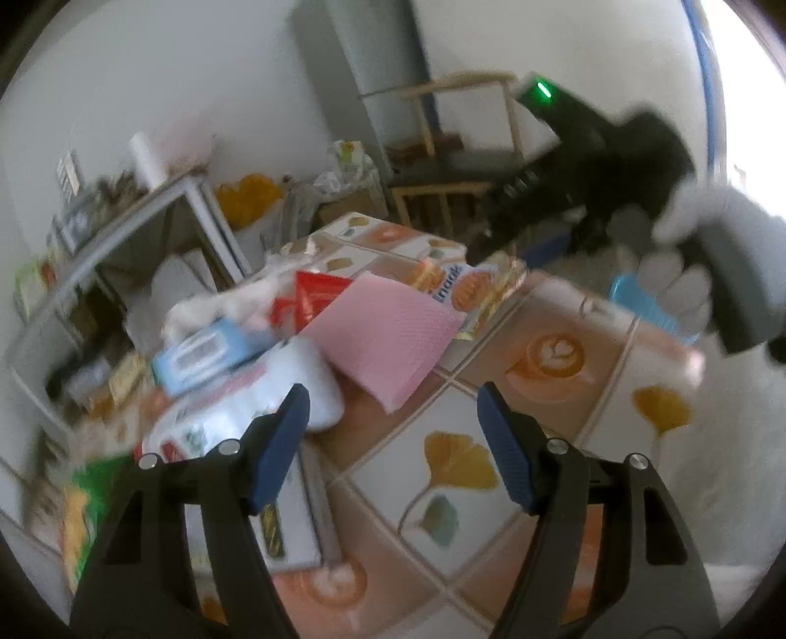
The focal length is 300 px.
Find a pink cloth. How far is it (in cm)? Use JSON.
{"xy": [383, 334], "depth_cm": 21.0}
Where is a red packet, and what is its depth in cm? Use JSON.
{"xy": [315, 289], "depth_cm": 27.3}
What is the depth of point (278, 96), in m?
1.577
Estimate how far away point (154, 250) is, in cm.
134.7
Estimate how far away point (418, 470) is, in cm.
15.8
